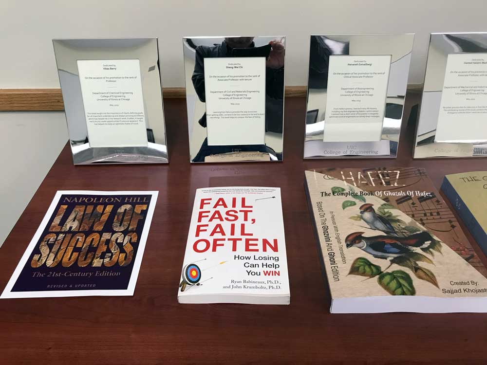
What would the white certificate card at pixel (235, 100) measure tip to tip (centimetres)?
15.6 centimetres
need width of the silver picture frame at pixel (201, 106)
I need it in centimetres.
17.1 centimetres
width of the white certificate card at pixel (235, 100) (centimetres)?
10.4 centimetres
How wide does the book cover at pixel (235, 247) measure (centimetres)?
15.3 centimetres
